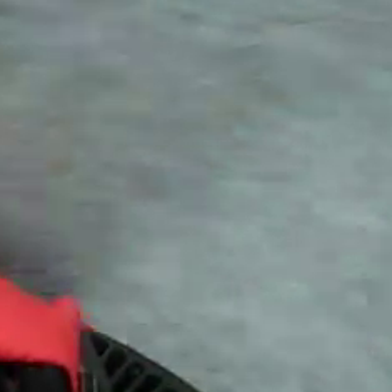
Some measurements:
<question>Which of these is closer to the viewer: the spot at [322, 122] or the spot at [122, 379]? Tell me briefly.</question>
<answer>Looks like the spot at [122, 379].</answer>
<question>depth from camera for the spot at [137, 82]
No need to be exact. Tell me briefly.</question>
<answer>Maybe 24 cm.</answer>
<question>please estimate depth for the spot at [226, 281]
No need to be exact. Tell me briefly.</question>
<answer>Approximately 26 cm.</answer>
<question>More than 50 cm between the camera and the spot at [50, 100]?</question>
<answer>Nope</answer>
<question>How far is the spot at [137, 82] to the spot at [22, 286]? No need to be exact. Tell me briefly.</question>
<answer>Estimated: 8 cm.</answer>
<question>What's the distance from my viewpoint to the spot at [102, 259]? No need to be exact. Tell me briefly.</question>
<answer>Around 25 cm.</answer>
